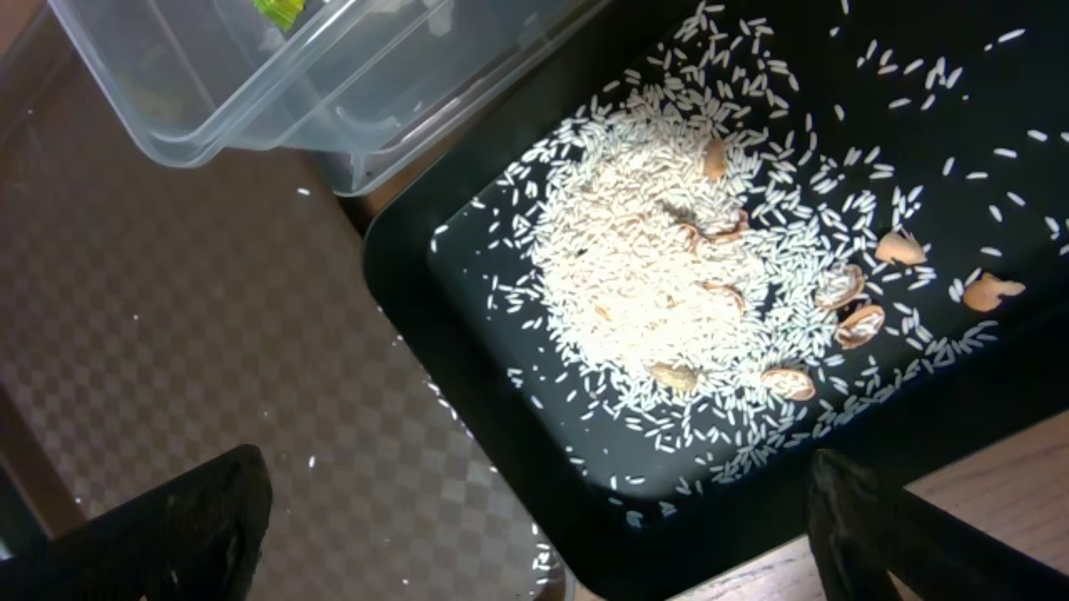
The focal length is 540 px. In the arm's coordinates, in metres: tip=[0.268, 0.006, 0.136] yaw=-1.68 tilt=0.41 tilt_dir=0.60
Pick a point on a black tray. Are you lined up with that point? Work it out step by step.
Black tray: at (962, 408)
Where the gripper would land: (622, 340)
Gap right in the picture ≈ 0.120 m
Gap up in the picture ≈ -0.013 m
Picture right, in the arm's axes = (cos(yaw), sin(yaw)) = (cos(-1.68), sin(-1.68)) = (-0.109, -0.994)
Picture up, in the arm's axes = (-sin(yaw), cos(yaw)) = (0.994, -0.109)
Move = gap right * picture right + gap up * picture up = 0.120 * (-0.109, -0.994) + (-0.013) * (0.994, -0.109) = (-0.026, -0.118) m
Goal = tip + move = (0.268, 0.006) + (-0.026, -0.118) = (0.242, -0.112) m
Length of the move = sqrt((-0.026)^2 + (-0.118)^2) = 0.121 m
Lined up (within 0.02 m)? 0.121 >= 0.02, so no
